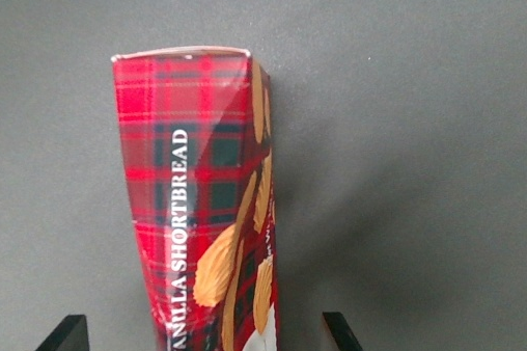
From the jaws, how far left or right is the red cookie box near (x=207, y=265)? 0.5 cm to the right
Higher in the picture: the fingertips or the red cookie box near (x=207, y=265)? the red cookie box near (x=207, y=265)
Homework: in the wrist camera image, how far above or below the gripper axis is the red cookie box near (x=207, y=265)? 3.7 cm up
